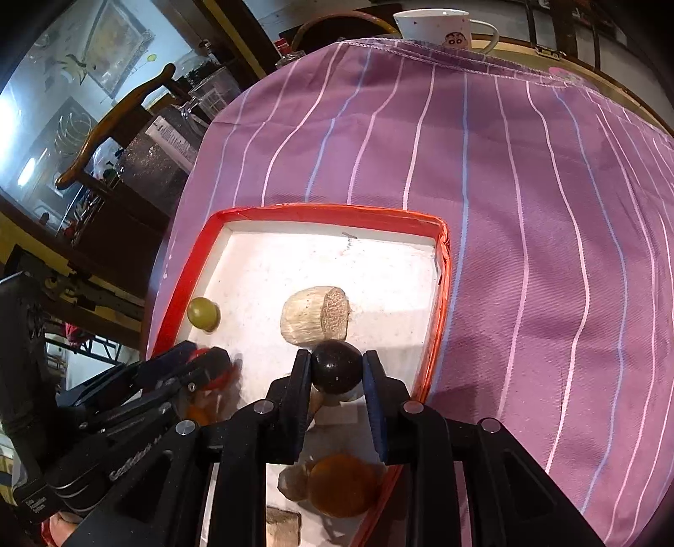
Question: Find the green fruit. Give the pixel, then the depth in cm.
Answer: [203, 314], 18.6 cm

Question: Tell me the distance from the viewpoint to pixel [412, 257]. In cm, please. Just the number.
Answer: 15.8

Question: Depth estimate for pixel [221, 98], please. In cm, please. Just the number.
Answer: 33.2

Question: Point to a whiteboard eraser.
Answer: Not in frame

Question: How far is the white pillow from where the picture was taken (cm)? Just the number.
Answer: No white pillow visible

